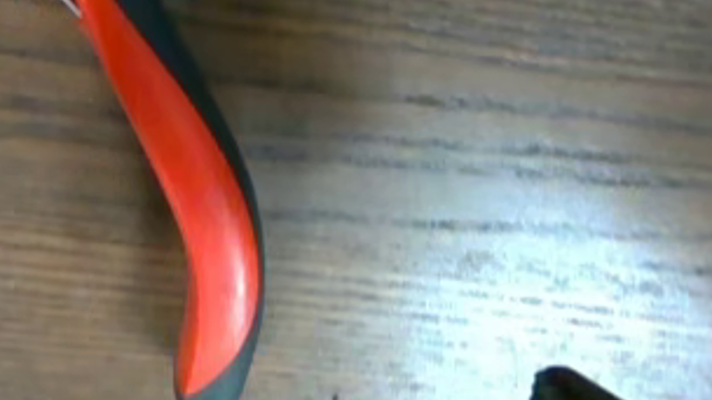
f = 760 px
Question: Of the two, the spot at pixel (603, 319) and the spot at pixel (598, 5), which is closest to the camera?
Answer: The spot at pixel (598, 5).

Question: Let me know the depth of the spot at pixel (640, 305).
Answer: About 0.145 m.

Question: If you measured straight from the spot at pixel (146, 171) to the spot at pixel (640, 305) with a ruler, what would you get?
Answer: About 0.091 m.

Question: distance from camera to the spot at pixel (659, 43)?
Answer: About 0.121 m.

